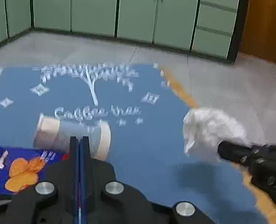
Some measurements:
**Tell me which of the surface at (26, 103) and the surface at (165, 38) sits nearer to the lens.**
The surface at (26, 103).

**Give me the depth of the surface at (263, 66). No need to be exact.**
Around 225 cm.

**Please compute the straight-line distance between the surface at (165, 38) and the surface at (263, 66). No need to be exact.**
Around 121 cm.

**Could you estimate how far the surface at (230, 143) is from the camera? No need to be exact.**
Around 21 cm.

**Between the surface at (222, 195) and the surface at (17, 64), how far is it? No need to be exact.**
Around 164 cm.

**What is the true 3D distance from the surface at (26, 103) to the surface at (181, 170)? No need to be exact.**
Around 25 cm.

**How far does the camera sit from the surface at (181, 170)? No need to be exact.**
Around 27 cm.

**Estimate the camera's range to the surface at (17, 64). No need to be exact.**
Around 148 cm.

